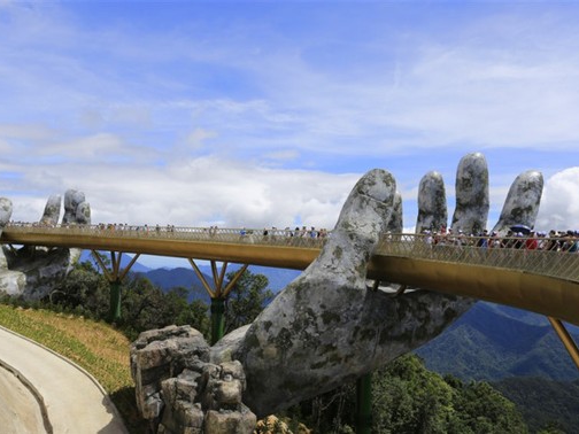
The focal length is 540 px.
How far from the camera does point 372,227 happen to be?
2234 cm

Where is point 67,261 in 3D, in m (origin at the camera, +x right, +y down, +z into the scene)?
(-18.94, 3.78, 46.08)

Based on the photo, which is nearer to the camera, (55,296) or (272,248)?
(272,248)

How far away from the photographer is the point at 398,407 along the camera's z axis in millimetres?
45680

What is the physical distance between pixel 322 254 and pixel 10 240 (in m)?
35.1

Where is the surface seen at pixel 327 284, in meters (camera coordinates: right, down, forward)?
(1.54, 2.68, 21.41)

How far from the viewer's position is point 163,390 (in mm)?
19863

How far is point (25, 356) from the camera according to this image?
85.6ft

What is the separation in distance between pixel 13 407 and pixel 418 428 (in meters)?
36.6

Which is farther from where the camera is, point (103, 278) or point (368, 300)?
point (103, 278)

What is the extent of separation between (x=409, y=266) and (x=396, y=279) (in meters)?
1.28

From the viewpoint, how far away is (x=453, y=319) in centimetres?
2500

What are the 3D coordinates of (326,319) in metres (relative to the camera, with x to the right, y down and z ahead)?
(1.49, 4.09, 21.36)

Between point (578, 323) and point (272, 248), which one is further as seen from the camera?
point (272, 248)

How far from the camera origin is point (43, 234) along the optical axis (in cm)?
4353

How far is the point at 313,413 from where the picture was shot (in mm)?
37201

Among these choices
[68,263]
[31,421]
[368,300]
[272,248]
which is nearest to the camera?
[31,421]

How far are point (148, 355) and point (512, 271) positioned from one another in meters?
13.6

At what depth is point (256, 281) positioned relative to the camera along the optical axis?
51.7 meters

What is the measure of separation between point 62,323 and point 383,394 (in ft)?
82.9

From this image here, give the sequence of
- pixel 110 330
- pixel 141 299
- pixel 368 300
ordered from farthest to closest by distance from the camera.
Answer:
pixel 141 299
pixel 110 330
pixel 368 300

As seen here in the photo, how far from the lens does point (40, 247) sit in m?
47.9

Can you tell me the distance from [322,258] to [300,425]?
13.8 m
